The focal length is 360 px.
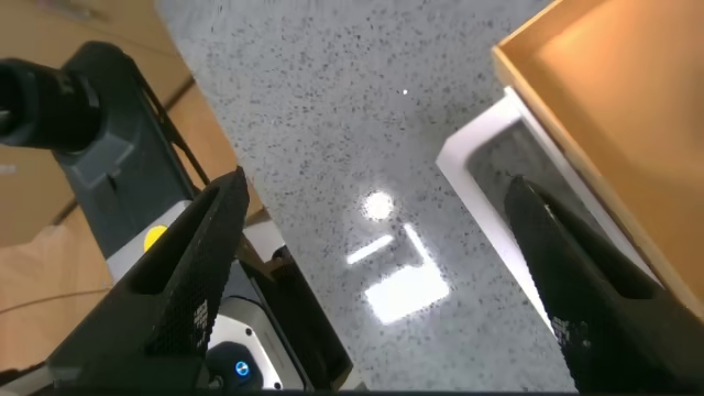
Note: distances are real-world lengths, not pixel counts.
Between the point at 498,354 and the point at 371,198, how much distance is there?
13.9 centimetres

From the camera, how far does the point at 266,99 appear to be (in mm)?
297

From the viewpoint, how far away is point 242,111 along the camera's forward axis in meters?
0.307

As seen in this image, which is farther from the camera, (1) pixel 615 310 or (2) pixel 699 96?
(2) pixel 699 96

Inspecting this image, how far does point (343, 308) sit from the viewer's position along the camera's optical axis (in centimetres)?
28.5

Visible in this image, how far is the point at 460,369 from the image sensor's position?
9.96 inches

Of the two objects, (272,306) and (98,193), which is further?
(98,193)

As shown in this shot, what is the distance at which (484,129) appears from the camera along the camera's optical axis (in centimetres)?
20.1

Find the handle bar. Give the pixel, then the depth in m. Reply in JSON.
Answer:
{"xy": [473, 209], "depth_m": 0.208}

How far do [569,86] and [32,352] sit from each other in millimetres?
2213

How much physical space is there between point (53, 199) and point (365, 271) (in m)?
1.696

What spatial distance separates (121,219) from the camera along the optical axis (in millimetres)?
398

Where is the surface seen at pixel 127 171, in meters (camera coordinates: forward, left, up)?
(0.392, 0.246, 0.034)

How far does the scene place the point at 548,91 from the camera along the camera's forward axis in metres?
0.217

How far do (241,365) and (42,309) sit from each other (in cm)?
179.8

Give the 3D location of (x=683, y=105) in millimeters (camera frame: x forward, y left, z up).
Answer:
(194, -183, 53)

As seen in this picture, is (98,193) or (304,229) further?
(98,193)

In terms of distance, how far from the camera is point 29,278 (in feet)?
5.313
